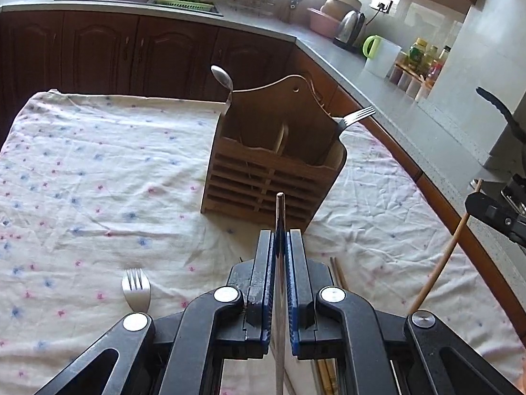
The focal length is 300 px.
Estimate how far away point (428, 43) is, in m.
1.21
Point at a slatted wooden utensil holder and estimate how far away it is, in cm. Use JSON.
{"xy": [276, 148], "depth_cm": 32.5}
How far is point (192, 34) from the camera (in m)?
1.15
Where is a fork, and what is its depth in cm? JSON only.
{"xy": [136, 286], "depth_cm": 24.7}
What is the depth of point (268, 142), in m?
0.37
